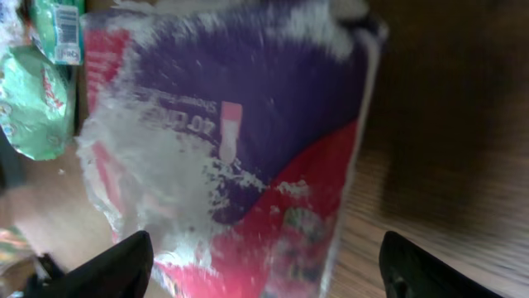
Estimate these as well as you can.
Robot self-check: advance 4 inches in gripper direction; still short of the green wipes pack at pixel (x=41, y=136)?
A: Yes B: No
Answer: A
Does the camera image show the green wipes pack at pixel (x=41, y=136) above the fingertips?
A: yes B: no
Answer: A
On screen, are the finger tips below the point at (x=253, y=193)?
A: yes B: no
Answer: A
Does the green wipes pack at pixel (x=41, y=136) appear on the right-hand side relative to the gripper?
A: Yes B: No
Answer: B
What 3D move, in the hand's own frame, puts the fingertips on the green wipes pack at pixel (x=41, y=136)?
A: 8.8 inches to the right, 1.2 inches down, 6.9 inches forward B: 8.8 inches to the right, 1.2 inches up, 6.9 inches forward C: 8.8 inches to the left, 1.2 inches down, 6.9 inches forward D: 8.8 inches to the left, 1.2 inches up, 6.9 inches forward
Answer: C
